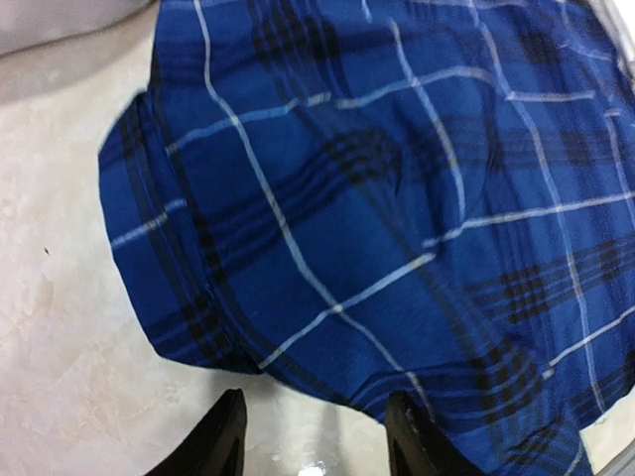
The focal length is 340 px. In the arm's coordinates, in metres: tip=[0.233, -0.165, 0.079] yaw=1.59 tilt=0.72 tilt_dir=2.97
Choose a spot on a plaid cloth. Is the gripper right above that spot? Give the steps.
Plaid cloth: pixel (367, 198)
Where the gripper would land: (294, 376)
Error right in the image ≈ 0.026 m
Error up in the image ≈ 0.078 m
Image right, in the arm's axes = (cos(yaw), sin(yaw)) = (cos(1.59), sin(1.59)) = (-0.019, 1.000)
Image up, in the arm's axes = (-sin(yaw), cos(yaw)) = (-1.000, -0.019)
Move = error right × image right + error up × image up = 0.026 × (-0.019, 1.000) + 0.078 × (-1.000, -0.019) = (-0.078, 0.025) m
New position = tip + move = (0.233, -0.165) + (-0.078, 0.025) = (0.155, -0.140) m
Distance to move = √((-0.078)² + 0.025²) = 0.082 m
Lined up (within 0.02 m)? 0.082 ≥ 0.02, so no
